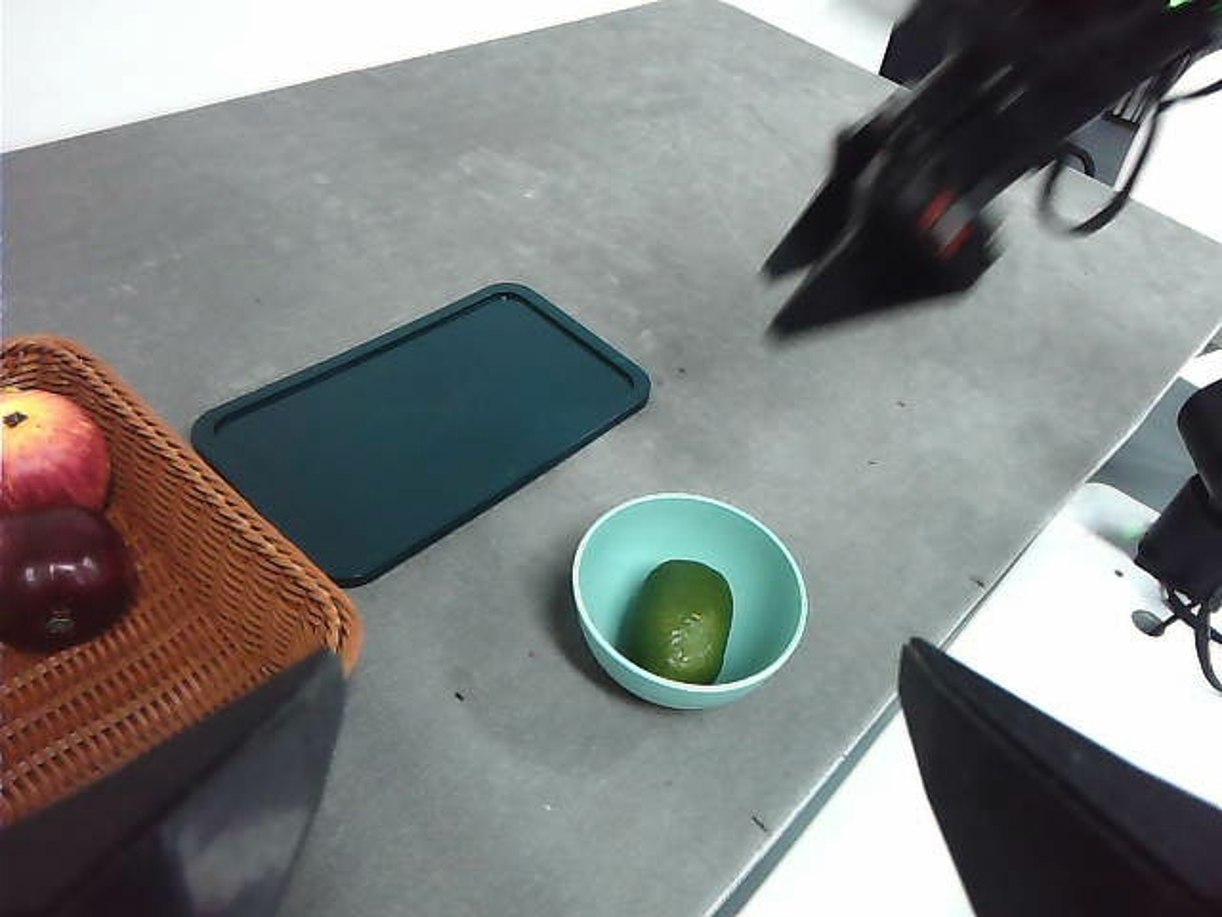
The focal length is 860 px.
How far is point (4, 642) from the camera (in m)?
0.407
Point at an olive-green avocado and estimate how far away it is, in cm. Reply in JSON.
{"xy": [684, 619], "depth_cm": 42.9}
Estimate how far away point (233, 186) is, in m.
0.708
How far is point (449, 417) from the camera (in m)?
0.561
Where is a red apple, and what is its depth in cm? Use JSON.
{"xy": [42, 447], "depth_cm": 41.4}
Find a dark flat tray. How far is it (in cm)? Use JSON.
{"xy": [422, 419], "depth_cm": 55.6}
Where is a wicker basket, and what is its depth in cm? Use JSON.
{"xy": [172, 633], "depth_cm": 42.6}
